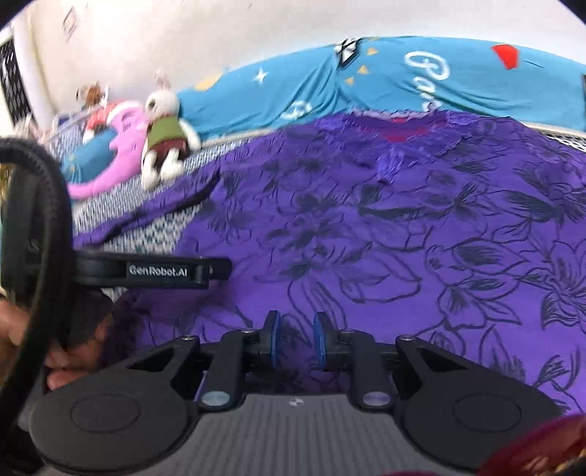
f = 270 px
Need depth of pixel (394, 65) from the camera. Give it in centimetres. 40.0 centimetres.
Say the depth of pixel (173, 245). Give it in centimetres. It's about 31.0 centimetres away.
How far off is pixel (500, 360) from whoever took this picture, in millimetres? Pixel (500, 360) sits about 111 millimetres away.
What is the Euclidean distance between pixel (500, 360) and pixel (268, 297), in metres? About 0.160 metres, straight-line.
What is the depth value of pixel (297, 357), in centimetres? Depth: 15.4 centimetres.
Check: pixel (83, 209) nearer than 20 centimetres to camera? No.
